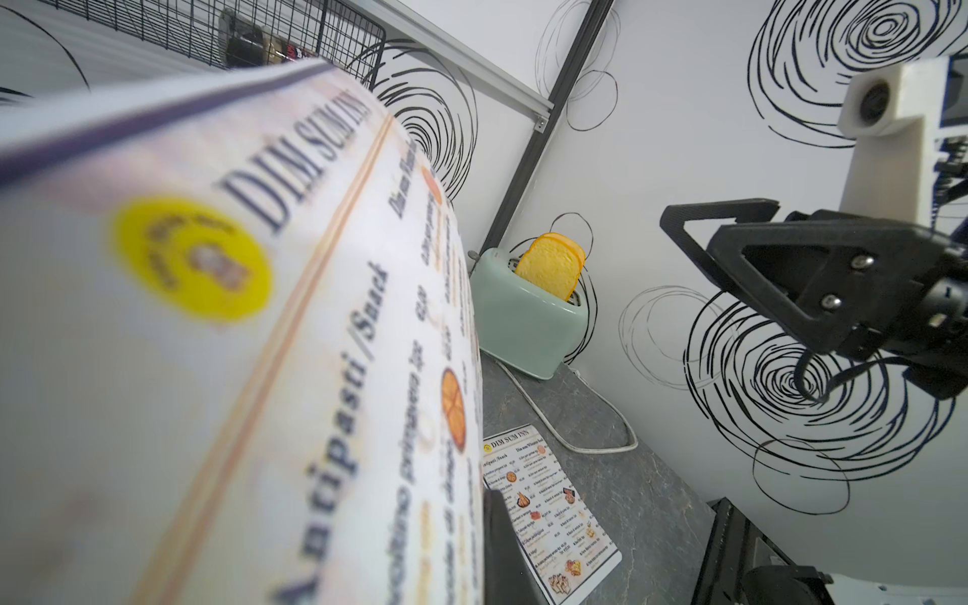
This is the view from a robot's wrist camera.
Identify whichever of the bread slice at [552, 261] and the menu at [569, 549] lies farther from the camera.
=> The bread slice sits farther back.
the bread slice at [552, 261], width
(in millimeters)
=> Maybe 99 mm.
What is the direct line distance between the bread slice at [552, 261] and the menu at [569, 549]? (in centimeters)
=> That's roughly 40.1 cm.
